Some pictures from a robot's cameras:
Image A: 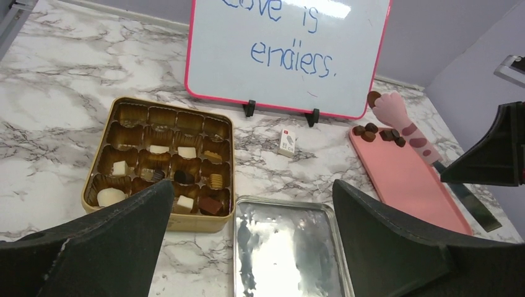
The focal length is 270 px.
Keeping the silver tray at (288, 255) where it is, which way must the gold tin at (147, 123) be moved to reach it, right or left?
right
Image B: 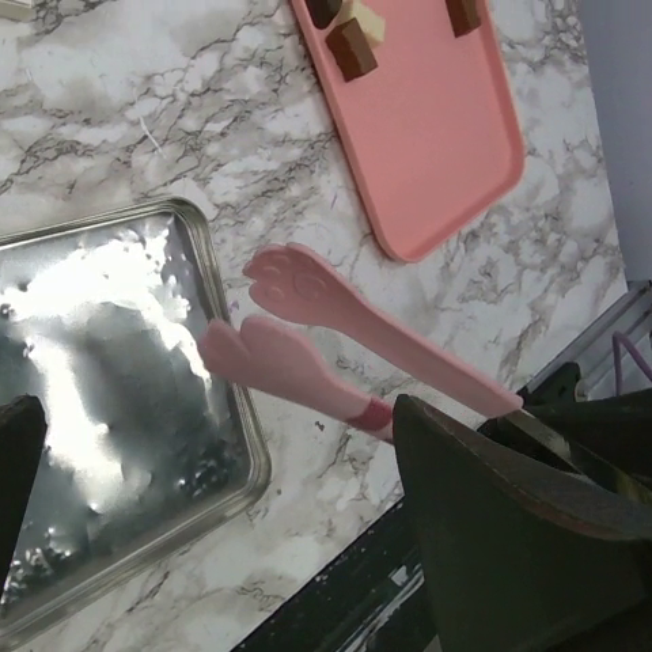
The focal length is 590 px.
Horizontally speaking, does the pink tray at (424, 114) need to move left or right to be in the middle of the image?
left
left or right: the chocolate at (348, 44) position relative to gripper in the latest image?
right
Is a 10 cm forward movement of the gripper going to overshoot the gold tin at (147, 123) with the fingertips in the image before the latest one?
No
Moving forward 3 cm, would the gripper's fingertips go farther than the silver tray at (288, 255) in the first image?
No
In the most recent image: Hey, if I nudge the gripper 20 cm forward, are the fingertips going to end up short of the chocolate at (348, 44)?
Yes
